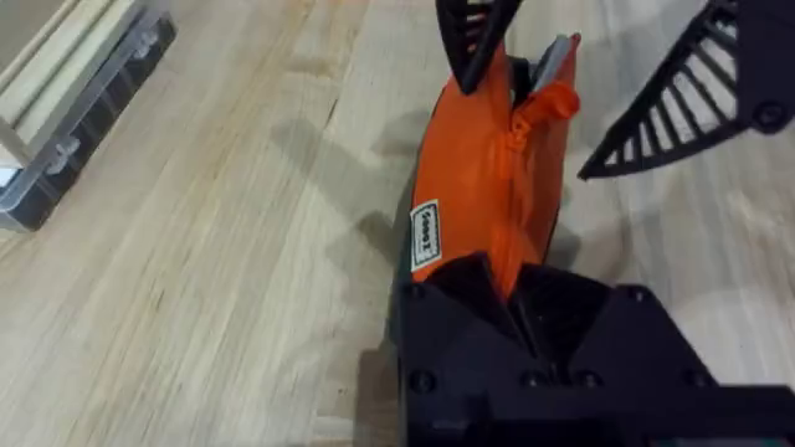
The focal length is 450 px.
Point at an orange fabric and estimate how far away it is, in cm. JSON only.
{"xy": [490, 167], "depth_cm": 21.3}
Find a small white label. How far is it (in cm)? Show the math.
Pixel: (426, 236)
Opposite edges: (423, 203), (427, 265)
Apparent size = √((427 - 423)² + (265 - 203)²) = 62 px
Real size ≈ 3.4 cm
Distance from the camera = focal length · real size / apparent size = 450 · 3.4 / 62 = 24.7 cm
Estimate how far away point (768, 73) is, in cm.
12.9
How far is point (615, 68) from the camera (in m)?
0.40
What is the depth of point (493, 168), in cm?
21.2
